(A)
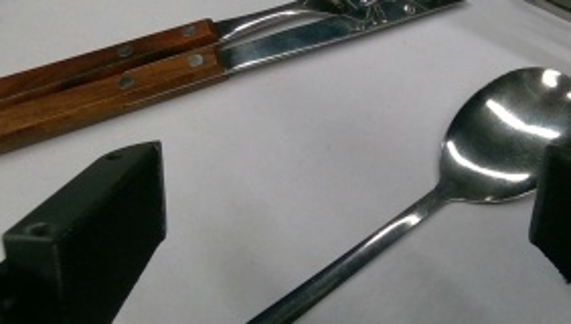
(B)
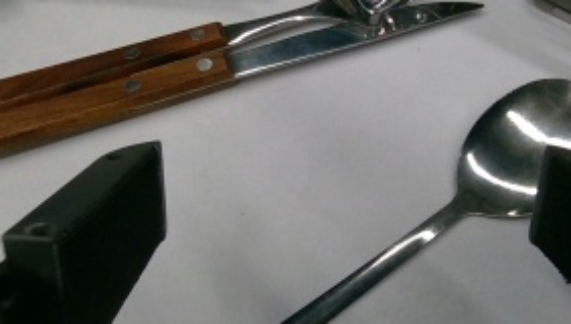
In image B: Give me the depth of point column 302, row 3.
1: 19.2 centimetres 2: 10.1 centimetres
1
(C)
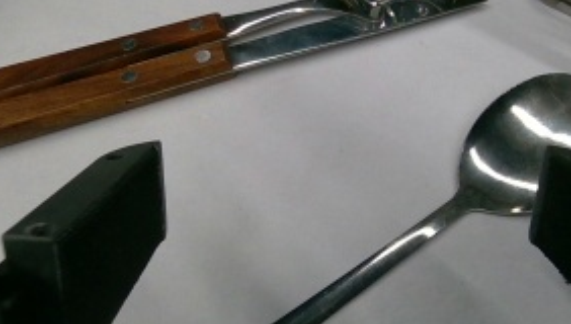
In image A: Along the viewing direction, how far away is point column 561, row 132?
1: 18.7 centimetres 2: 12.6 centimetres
2
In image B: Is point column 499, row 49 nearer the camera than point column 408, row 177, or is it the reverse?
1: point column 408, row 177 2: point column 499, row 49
1
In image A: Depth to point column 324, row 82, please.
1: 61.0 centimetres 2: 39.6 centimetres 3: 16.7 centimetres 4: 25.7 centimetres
3
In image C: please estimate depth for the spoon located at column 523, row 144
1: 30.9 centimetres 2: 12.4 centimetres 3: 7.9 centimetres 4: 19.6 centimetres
2
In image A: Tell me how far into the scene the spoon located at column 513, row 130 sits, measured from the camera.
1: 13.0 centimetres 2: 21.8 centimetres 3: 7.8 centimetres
1
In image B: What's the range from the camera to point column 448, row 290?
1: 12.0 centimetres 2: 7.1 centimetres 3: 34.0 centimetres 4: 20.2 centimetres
1
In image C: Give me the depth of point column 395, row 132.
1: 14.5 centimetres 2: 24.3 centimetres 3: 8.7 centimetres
1
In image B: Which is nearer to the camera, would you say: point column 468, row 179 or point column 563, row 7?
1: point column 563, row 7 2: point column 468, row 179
2
